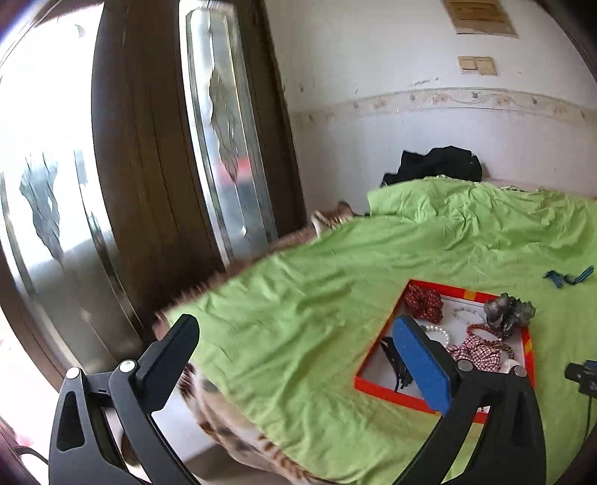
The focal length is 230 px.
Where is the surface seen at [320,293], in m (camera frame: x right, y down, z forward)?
(0.047, 0.088, 0.453)

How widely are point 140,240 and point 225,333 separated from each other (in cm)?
60.1

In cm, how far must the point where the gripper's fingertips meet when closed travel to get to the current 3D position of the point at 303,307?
30.0

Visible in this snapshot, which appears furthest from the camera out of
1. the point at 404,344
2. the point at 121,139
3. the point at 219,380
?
the point at 121,139

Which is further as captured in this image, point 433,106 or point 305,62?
point 305,62

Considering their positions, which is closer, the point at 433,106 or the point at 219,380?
the point at 219,380

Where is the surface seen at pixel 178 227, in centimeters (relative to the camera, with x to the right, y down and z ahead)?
(-48.0, -8.7, 83.9)

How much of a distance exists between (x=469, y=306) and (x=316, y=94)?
48.35 inches

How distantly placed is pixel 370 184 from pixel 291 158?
0.468 m

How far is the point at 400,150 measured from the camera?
2.997 ft

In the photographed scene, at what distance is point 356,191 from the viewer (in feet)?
3.801

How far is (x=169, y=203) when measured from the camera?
0.797 meters

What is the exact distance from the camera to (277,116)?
1.113m

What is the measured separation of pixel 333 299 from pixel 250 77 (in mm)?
1160

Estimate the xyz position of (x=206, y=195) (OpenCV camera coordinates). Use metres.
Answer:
(-0.390, -0.231, 0.916)

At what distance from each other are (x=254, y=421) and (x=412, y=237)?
590 mm

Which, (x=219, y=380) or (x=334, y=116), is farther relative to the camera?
(x=334, y=116)

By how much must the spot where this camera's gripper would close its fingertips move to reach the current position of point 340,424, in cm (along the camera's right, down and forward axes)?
(5.1, 17.0, 7.7)

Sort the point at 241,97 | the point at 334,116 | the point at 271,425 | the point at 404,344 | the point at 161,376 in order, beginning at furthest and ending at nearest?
1. the point at 334,116
2. the point at 241,97
3. the point at 271,425
4. the point at 404,344
5. the point at 161,376

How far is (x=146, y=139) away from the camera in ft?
2.183

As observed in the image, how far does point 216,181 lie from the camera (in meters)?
0.944

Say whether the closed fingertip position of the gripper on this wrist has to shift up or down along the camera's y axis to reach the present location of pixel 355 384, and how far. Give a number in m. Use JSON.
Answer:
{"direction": "down", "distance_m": 0.142}

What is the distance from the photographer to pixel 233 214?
1037 millimetres

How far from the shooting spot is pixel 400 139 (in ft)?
2.927

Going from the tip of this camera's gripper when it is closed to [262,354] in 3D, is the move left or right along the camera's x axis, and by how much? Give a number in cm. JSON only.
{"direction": "left", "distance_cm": 5.4}

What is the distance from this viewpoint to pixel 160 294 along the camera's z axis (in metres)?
0.814

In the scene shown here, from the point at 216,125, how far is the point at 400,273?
94.6cm
